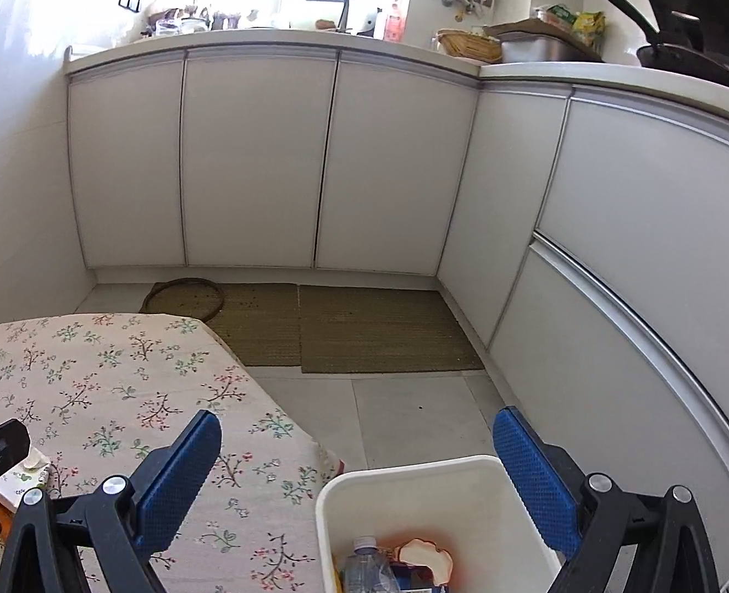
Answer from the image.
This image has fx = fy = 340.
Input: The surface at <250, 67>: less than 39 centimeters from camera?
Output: nope
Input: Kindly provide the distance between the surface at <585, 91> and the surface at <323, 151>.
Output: 654 millimeters
